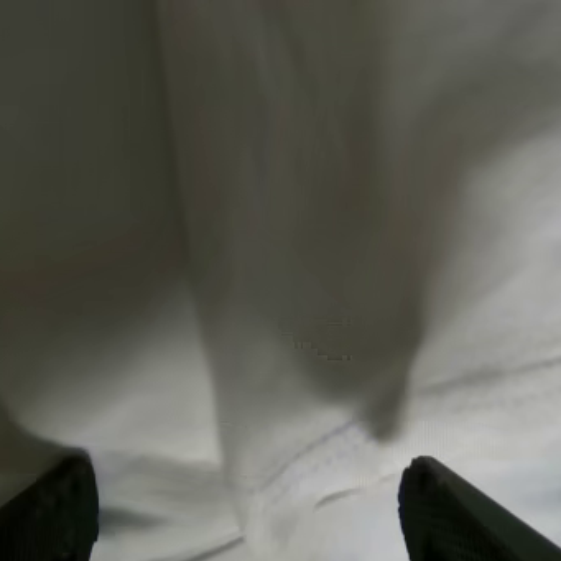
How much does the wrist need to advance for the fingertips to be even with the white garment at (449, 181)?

2.2 cm or so.

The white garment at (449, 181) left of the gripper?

Nope.

